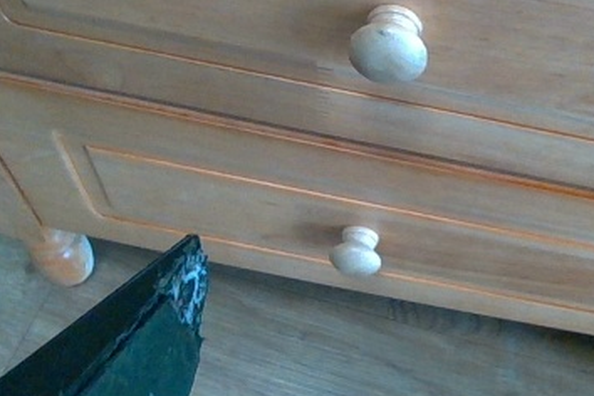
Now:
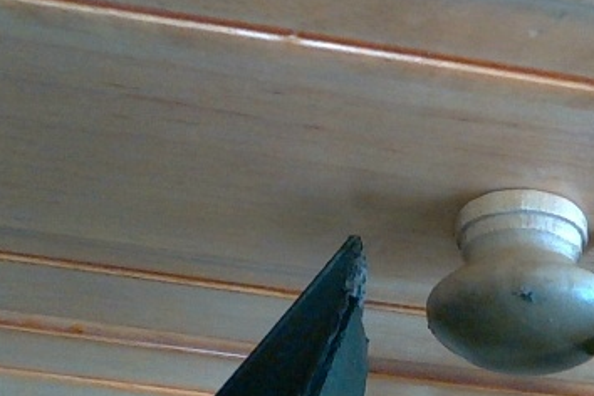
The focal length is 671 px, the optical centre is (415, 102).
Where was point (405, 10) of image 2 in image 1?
out of view
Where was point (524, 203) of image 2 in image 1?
[391, 9]
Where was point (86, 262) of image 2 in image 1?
[201, 59]
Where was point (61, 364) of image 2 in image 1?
[170, 153]
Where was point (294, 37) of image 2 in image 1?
out of view
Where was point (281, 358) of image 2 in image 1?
on the gripper
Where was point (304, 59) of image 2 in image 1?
out of view
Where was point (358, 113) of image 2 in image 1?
out of view
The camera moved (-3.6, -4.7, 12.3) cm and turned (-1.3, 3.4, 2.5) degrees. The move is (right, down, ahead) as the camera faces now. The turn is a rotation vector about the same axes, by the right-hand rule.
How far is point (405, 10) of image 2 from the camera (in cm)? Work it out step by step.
In image 1: out of view, so can't triangulate
Estimated depth ≈ 6.6 cm
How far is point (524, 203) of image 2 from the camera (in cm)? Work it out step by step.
In image 1: (391, 9)
Lens distortion: small
With the camera's turn undone = (391, 9) rotated by (1.3, -3.4, -2.5) degrees = (346, -5)
Disparity in y = -5 - 203 = -208 px
Pixels from centre = -5 - 102 = -107 px
Depth = (focal length · move down - pixels from centre · move ahead) / disparity = (671 · (-4.7) - (-107) · 12.3) / (-208) = (-3153.7 - (-1316.1)) / (-208) = -1837.6 / (-208) = 8.8 cm
